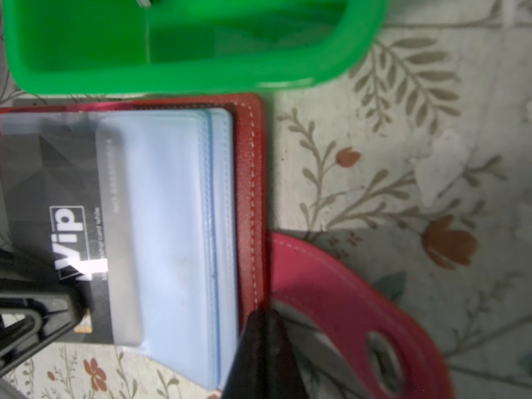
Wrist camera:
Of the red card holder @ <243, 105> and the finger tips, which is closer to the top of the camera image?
the red card holder @ <243, 105>
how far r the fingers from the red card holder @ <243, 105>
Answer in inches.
approx. 3 in
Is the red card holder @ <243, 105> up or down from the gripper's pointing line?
up
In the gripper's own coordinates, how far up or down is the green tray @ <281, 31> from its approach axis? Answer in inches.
up by 3 in
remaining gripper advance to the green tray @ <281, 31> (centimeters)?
approx. 3 cm
